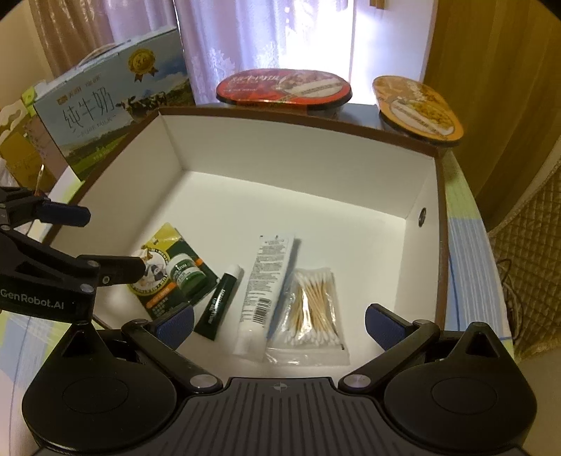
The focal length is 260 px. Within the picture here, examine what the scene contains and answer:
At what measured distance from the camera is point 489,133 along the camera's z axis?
442mm

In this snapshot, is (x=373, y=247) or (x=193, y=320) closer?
(x=193, y=320)

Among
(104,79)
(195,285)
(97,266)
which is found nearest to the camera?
(97,266)

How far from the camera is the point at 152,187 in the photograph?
12.83 inches

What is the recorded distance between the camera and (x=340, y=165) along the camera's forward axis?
0.892 feet

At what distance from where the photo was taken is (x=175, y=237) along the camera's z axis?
305mm

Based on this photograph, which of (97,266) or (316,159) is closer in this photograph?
(97,266)

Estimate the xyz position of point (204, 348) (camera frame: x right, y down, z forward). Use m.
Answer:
(-0.076, 0.105, 0.239)

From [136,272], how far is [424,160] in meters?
0.267

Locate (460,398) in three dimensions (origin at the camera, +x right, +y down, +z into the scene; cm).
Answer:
(4.2, 3.6, 4.2)

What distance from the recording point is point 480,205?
65.5 centimetres

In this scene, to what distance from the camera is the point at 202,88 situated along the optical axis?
1184 mm

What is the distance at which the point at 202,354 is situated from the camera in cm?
23.6

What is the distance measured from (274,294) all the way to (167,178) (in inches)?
9.41

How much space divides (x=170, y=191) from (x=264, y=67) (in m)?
1.085

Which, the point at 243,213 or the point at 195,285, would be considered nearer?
the point at 195,285

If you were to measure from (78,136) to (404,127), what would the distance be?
1.670 ft

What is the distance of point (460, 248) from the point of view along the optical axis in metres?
0.280

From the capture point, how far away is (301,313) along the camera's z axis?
23.6 cm

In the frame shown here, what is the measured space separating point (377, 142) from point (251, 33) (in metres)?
1.155

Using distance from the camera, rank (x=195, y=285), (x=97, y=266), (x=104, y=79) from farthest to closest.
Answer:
(x=104, y=79) → (x=195, y=285) → (x=97, y=266)

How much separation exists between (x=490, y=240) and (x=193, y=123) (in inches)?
34.46

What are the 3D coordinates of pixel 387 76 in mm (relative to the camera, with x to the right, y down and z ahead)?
(189, -296, 368)
